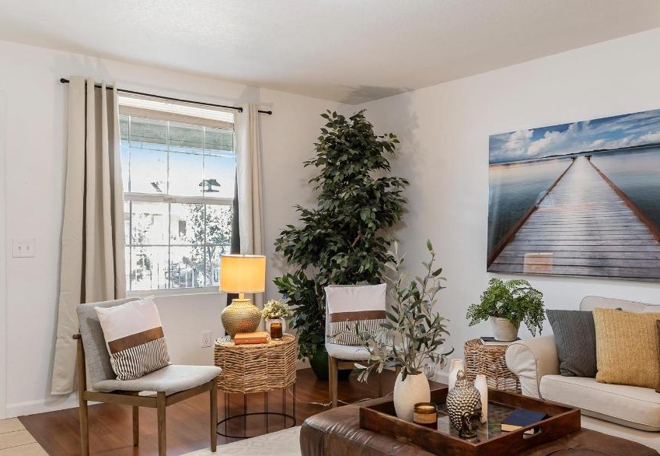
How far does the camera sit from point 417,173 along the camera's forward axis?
519 cm

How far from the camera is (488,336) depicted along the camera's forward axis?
14.6 ft

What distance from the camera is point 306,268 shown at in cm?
540

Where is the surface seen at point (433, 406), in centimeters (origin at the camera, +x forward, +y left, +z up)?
(234, -42, -73)

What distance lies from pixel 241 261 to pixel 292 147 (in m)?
1.83

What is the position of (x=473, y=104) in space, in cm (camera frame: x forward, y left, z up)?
(474, -114, 96)

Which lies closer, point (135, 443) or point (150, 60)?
point (135, 443)

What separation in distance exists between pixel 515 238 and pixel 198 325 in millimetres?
2607

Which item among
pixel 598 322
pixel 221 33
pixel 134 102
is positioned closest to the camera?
pixel 598 322

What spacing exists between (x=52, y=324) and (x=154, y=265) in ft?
2.86

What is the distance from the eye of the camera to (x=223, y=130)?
5.04 metres

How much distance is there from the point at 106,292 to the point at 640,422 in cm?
346

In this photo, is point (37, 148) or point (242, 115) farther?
point (242, 115)

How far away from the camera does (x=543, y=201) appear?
4167mm

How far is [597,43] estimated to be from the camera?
13.0 feet

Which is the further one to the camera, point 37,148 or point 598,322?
point 37,148

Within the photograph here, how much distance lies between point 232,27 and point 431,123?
203cm

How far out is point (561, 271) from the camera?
4057 mm

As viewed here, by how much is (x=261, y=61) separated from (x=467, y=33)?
1.50 metres

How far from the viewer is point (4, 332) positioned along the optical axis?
391 cm

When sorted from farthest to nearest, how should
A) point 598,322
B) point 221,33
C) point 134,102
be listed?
point 134,102
point 221,33
point 598,322

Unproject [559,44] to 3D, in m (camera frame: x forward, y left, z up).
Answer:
(4.01, -1.52, 1.20)

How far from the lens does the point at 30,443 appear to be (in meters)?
3.42
